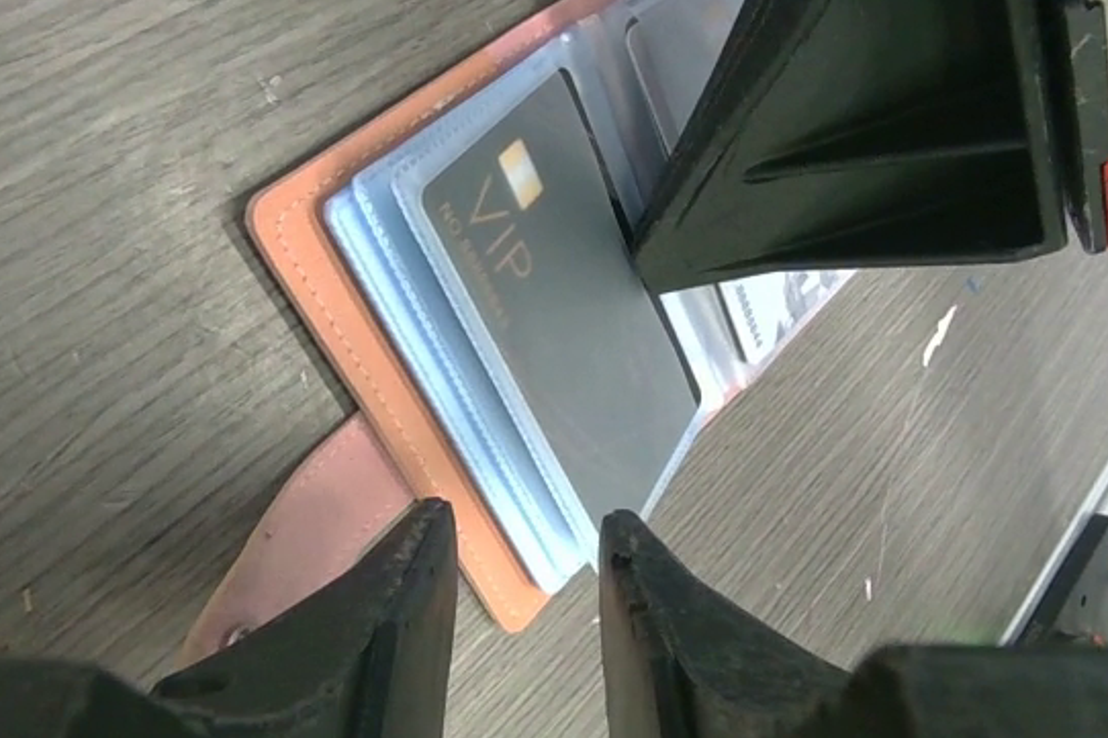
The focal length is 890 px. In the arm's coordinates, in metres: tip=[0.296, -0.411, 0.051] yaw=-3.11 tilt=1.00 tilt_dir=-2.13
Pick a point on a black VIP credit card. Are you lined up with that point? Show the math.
Black VIP credit card: pixel (516, 203)
Going straight down, the gripper lands at: (421, 492)
Gap right in the image ≈ 0.013 m
Gap up in the image ≈ 0.055 m
Image right, in the arm's axes = (cos(yaw), sin(yaw)) = (cos(-3.11), sin(-3.11)) = (-1.000, -0.032)
Image up, in the arm's axes = (-sin(yaw), cos(yaw)) = (0.032, -1.000)
Move = gap right × image right + gap up × image up = 0.013 × (-1.000, -0.032) + 0.055 × (0.032, -1.000) = (-0.011, -0.055) m
New position = tip + move = (0.296, -0.411) + (-0.011, -0.055) = (0.285, -0.466) m
Length of the move = √((-0.011)² + (-0.055)²) = 0.056 m
Lined up (within 0.02 m)? 0.056 ≥ 0.02, so no
